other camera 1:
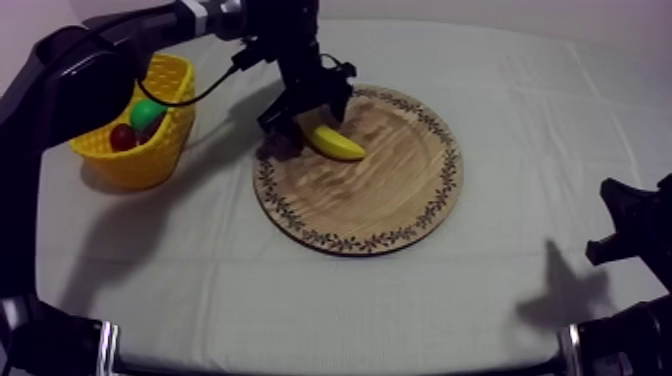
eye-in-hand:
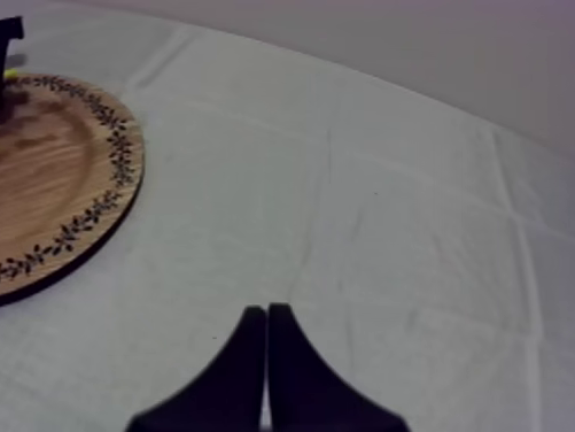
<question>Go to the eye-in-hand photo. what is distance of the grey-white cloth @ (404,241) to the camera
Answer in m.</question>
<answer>Approximately 0.384 metres</answer>
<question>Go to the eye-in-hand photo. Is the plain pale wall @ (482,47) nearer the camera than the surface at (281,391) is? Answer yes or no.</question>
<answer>No</answer>
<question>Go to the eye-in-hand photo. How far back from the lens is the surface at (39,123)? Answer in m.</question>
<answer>Approximately 0.374 metres</answer>
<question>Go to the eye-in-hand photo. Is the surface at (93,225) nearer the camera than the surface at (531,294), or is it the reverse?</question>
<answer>The surface at (93,225)</answer>
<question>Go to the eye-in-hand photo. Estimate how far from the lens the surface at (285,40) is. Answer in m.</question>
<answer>Approximately 0.603 metres</answer>
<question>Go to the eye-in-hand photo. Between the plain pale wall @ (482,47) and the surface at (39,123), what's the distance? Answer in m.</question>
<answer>Approximately 0.565 metres</answer>
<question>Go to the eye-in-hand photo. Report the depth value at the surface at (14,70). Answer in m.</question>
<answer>Approximately 0.413 metres</answer>
